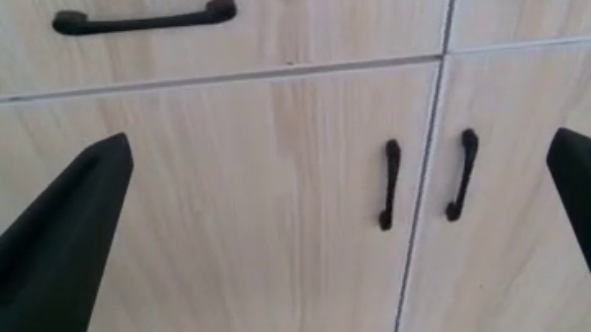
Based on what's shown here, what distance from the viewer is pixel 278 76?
1.368 ft

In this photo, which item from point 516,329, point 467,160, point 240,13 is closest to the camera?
point 240,13

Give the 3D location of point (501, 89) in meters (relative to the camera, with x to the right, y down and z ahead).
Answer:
(0.174, -0.064, 0.454)

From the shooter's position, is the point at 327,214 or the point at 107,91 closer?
the point at 107,91

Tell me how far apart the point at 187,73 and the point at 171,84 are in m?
0.018

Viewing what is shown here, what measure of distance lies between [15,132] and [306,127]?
0.774ft

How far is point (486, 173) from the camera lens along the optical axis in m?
0.545

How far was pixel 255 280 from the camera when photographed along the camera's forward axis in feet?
2.195

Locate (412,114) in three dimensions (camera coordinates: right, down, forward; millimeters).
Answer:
(101, -44, 465)

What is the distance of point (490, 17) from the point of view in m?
0.393

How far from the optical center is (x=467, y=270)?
706 millimetres

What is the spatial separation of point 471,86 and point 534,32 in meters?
0.063

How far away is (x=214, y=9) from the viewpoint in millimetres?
356

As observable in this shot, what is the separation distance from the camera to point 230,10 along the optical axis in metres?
0.358

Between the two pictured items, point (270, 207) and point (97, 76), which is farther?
point (270, 207)

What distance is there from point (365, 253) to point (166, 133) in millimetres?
301

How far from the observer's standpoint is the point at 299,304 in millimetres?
720
